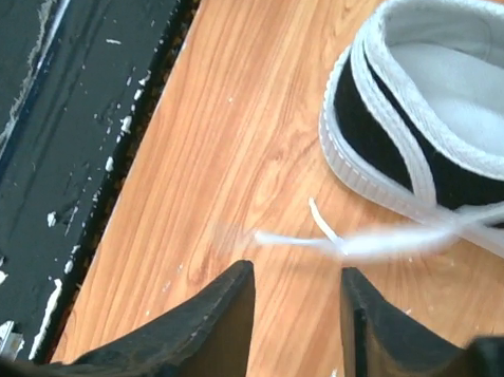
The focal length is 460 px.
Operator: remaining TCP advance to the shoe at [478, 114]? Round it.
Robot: 7 cm.
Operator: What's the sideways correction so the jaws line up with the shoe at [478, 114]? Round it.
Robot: Right: 7 cm.
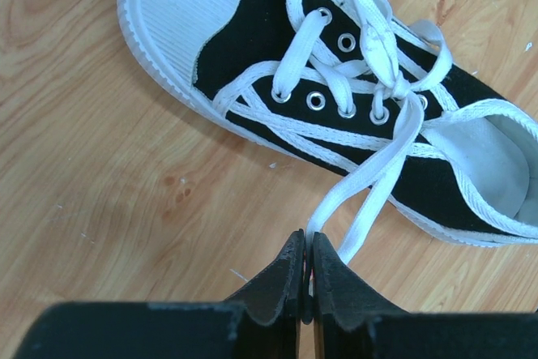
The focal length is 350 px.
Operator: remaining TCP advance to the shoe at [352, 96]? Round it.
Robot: 5 cm.
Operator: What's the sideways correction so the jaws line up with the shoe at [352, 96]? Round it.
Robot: Right: 2 cm.
